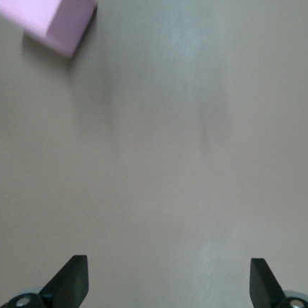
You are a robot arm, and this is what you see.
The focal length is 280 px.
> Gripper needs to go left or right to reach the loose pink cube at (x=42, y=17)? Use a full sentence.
The loose pink cube at (x=42, y=17) is positioned to the gripper's left.
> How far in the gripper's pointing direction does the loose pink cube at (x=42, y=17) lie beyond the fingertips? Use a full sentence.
The gripper's remaining advance to be level with the loose pink cube at (x=42, y=17) is 9.1cm.
